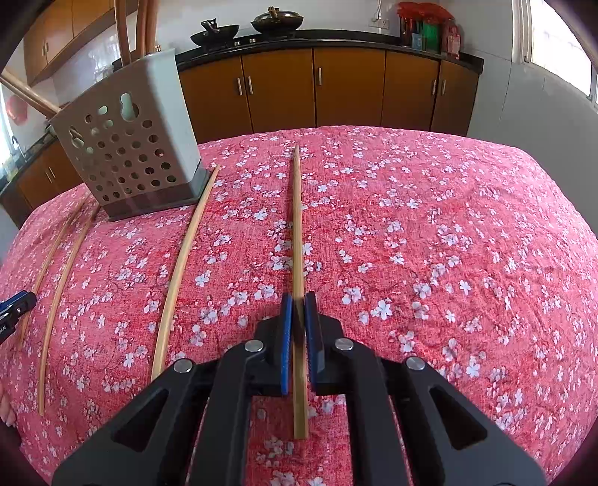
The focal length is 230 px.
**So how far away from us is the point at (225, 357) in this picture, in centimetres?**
7.0 cm

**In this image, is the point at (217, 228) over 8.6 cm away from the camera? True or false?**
True

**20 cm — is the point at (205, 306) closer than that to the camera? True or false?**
True

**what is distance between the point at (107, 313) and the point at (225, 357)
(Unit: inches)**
5.2 in

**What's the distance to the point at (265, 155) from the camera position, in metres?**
0.246 m

